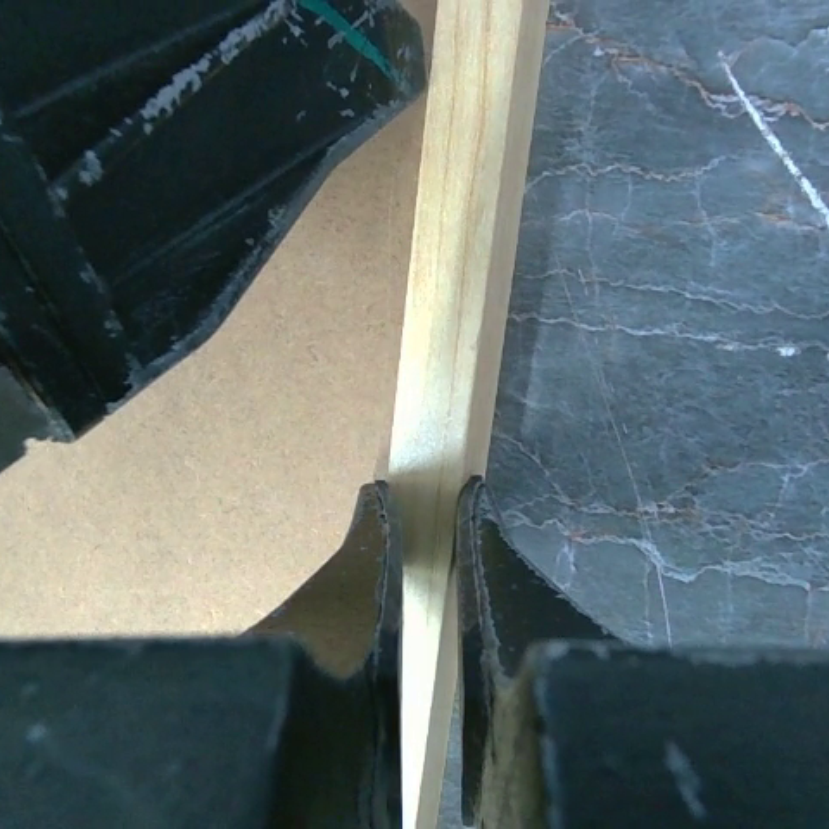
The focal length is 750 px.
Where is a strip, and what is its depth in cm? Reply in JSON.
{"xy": [475, 38], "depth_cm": 12.7}
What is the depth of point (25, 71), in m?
0.076
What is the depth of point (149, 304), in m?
0.089
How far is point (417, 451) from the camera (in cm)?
14.0
